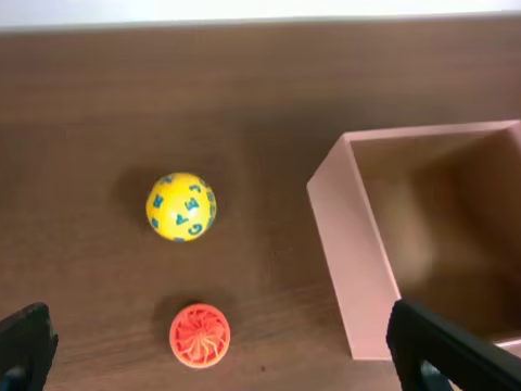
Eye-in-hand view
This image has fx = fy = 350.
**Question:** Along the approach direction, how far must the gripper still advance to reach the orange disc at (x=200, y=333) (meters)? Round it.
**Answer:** 0.15

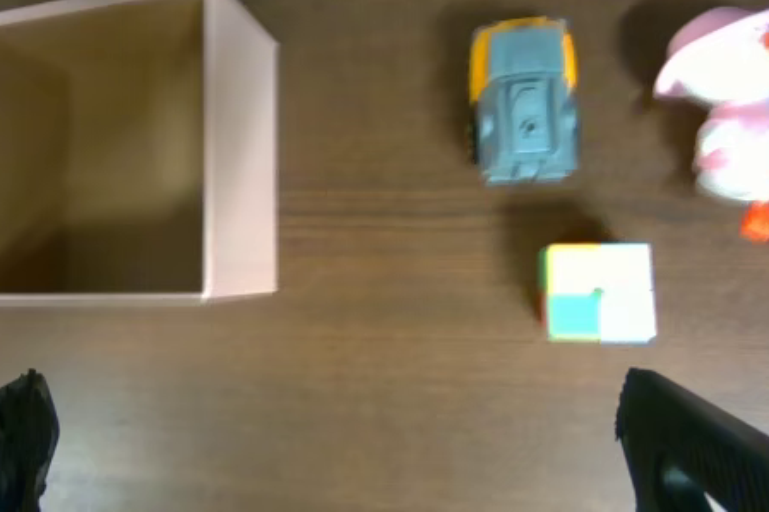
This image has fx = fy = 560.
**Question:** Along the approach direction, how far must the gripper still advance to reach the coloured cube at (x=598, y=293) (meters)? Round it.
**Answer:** 0.18

